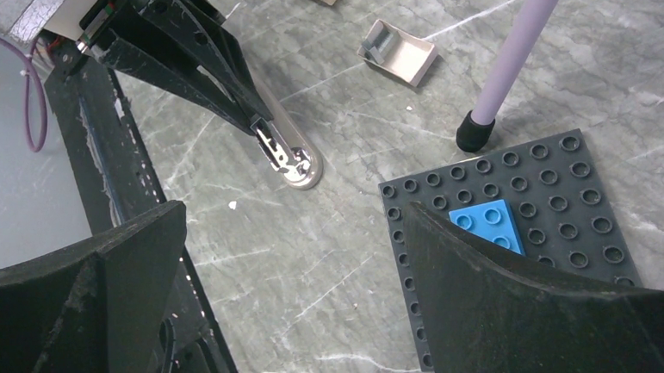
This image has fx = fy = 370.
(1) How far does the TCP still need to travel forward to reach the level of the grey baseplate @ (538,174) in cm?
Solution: 5.9
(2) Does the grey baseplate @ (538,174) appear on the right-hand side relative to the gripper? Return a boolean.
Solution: true
